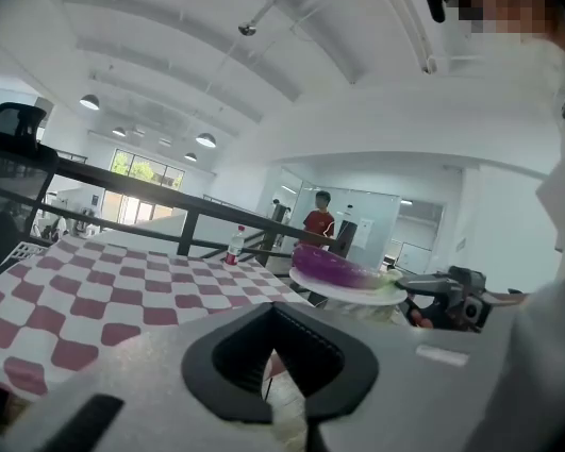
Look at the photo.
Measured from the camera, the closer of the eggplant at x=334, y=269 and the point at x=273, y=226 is the eggplant at x=334, y=269.
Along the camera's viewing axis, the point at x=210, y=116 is 4.0 metres out.
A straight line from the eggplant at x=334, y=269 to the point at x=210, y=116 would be 5.5 metres long.
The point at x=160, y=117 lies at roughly 3.6 metres from the camera.
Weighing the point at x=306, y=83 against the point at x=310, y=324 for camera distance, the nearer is the point at x=310, y=324.
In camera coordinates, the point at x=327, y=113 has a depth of 2.5 metres.
